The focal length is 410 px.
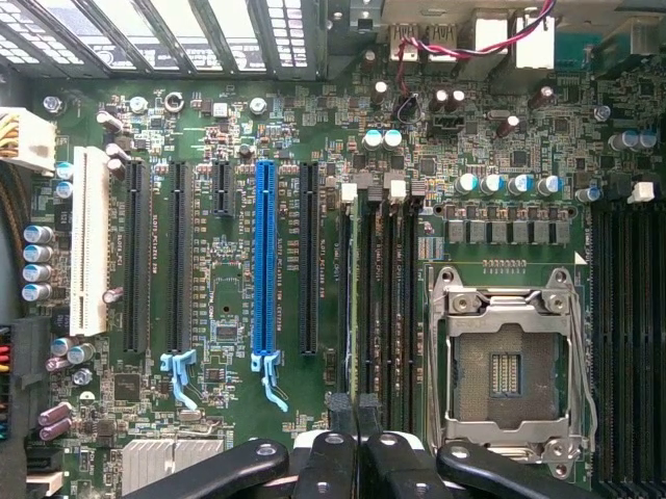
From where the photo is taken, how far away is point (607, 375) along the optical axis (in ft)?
0.658

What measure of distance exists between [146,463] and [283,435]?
0.064 meters

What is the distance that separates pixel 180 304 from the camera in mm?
194

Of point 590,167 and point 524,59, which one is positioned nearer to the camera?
point 524,59

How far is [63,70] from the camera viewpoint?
0.194 m

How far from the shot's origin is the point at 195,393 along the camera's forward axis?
199 millimetres

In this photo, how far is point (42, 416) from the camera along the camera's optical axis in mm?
187

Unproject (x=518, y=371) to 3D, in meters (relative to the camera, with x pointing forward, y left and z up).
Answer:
(0.200, -0.092, -0.058)

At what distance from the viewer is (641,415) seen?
0.657 feet

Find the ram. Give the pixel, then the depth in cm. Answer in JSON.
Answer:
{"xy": [356, 301], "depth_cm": 19.5}

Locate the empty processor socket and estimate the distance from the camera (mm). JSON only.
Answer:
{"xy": [507, 364], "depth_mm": 200}

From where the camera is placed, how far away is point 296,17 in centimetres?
15.1

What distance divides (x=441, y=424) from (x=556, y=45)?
192mm

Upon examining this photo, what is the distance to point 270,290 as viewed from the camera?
0.193 meters

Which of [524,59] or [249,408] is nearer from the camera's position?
[524,59]

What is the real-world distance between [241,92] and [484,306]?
15.9cm

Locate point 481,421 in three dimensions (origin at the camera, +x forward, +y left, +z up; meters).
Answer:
(0.197, -0.072, -0.081)

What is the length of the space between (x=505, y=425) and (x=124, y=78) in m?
0.254

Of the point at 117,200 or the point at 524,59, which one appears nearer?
the point at 524,59
